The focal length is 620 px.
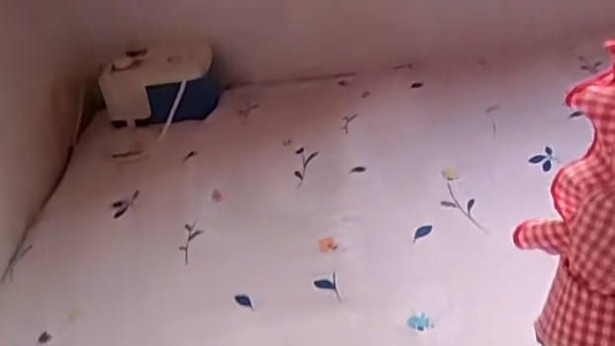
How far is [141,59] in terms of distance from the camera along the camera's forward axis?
0.99m

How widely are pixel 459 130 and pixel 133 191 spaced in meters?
0.46

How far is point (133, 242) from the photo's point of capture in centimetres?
74.9

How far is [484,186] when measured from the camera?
0.76 m

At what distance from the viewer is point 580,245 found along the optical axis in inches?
11.92

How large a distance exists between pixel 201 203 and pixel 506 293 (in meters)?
0.39

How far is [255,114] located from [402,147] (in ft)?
0.86

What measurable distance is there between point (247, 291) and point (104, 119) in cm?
47.3

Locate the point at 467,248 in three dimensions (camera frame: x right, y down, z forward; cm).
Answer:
(17.5, 8.3, 67.7)

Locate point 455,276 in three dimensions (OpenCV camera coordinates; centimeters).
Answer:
(15.5, 10.8, 64.5)

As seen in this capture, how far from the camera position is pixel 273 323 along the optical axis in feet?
2.03

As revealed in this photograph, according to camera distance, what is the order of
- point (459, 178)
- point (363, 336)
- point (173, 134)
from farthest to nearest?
point (173, 134), point (459, 178), point (363, 336)

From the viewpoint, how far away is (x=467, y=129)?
86.6cm

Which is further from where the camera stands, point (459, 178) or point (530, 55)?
point (530, 55)

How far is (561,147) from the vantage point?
802mm

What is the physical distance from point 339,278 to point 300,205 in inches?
5.70

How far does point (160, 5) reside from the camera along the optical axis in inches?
66.79

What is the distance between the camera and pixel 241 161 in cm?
85.4

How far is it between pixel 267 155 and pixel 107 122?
294mm

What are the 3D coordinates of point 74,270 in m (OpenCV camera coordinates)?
(-0.264, 0.111, 0.700)

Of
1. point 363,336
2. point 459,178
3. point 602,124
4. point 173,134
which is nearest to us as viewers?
point 602,124

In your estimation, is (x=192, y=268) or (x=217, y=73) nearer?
(x=192, y=268)
